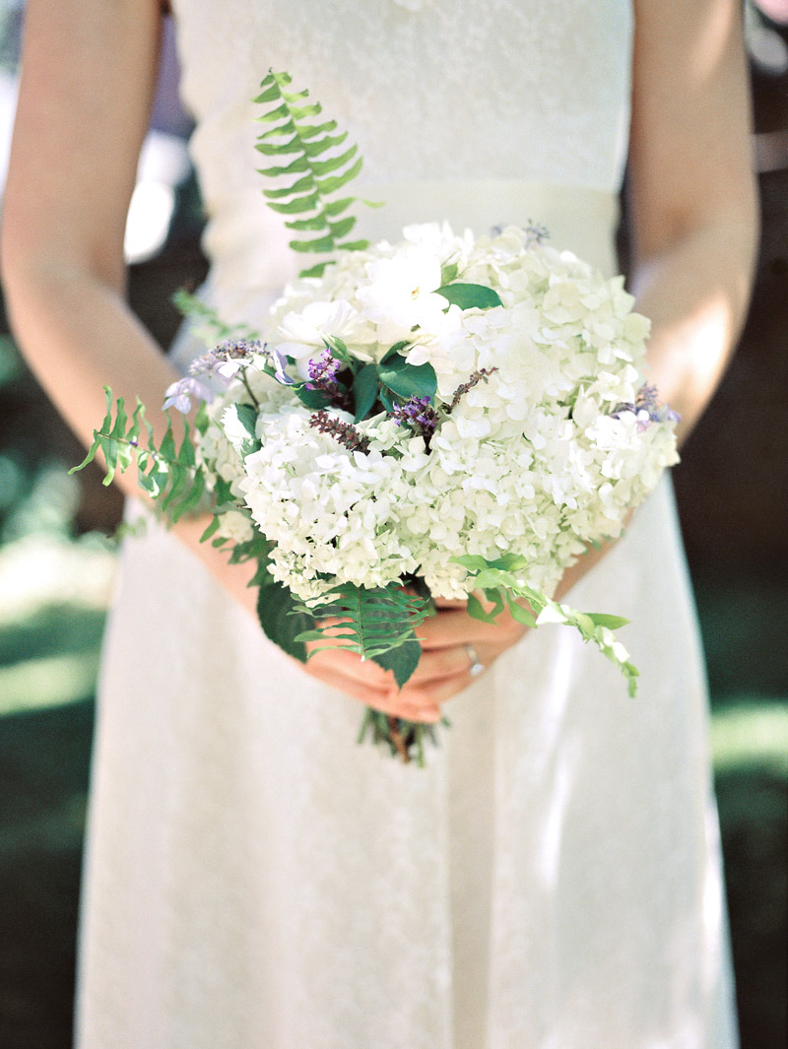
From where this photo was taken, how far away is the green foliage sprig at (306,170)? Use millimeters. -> Roughly 917 millimetres.
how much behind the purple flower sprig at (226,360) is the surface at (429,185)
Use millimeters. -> Roughly 264 millimetres.
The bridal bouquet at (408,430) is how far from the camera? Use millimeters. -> Roughly 774 millimetres.
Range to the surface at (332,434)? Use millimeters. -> Roughly 766 millimetres.
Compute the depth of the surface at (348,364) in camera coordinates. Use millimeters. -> Roughly 809 millimetres.
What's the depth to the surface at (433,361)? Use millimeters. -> Roughly 778 millimetres.
